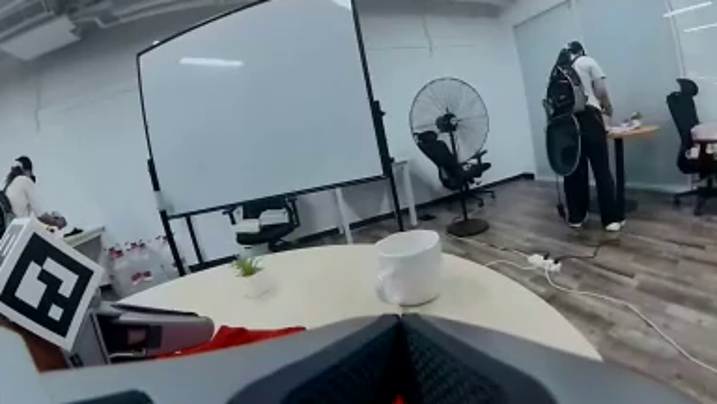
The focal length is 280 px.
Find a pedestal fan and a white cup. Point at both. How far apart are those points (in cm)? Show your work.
Pedestal fan: pixel (449, 116), depth: about 249.3 cm
White cup: pixel (406, 257), depth: about 37.2 cm
Difference in the image plane: about 78.4 cm
Depth difference = 249.3 - 37.2 = 212.1 cm
Straight-line distance = sqrt(difference in the image plane^2 + depth difference^2) = sqrt(78.4^2 + 212.1^2) = 226.1 cm
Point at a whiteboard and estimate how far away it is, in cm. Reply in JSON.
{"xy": [256, 100], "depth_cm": 112.9}
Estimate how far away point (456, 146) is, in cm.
259.8
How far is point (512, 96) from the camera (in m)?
4.006
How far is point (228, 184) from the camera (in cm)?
119.1
